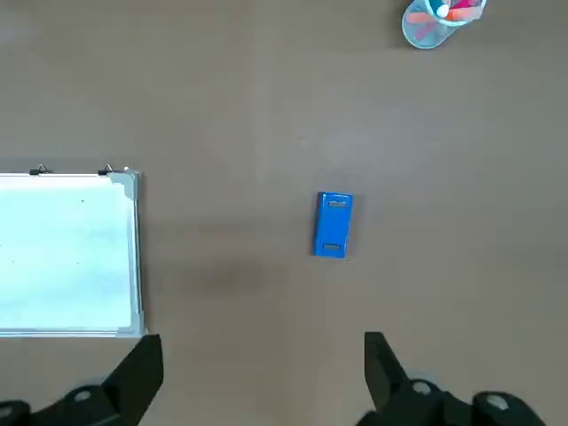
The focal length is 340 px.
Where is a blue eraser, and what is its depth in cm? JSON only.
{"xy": [334, 204], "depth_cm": 56.8}
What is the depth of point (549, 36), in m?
0.57
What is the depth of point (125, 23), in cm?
57.3
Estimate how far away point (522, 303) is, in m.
0.62
